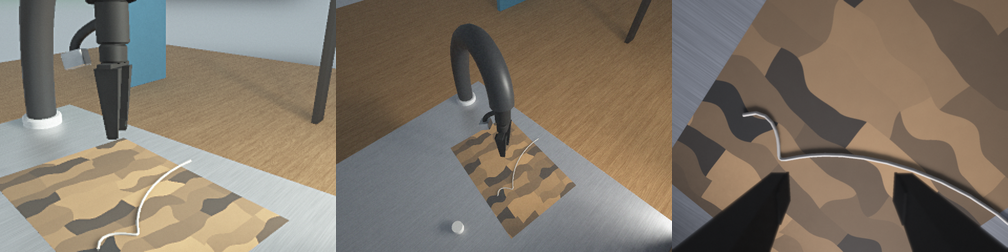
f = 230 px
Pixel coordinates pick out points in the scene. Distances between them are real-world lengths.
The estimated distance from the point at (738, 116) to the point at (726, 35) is 0.08 meters.
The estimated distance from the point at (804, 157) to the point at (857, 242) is 0.11 meters.
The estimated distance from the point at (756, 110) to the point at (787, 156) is 0.06 meters.
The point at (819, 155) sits 0.22 meters from the camera.
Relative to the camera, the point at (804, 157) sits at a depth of 0.23 meters.
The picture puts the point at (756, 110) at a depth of 0.22 meters.
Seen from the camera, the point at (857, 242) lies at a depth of 0.25 meters.
